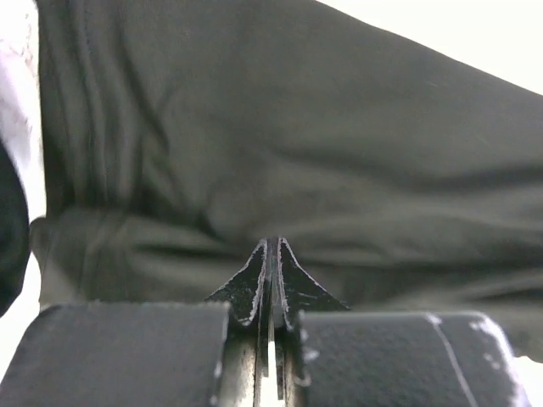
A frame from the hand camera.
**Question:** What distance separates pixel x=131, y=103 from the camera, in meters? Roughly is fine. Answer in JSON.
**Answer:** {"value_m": 0.14}

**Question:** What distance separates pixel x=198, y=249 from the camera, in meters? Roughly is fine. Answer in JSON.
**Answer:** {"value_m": 0.17}

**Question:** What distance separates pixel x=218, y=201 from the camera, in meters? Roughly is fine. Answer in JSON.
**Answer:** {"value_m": 0.17}

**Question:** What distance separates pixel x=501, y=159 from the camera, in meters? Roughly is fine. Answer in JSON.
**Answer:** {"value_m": 0.19}

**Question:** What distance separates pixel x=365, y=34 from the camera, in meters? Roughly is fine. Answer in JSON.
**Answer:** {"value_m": 0.15}

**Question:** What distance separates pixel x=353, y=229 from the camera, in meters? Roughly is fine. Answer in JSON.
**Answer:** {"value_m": 0.20}

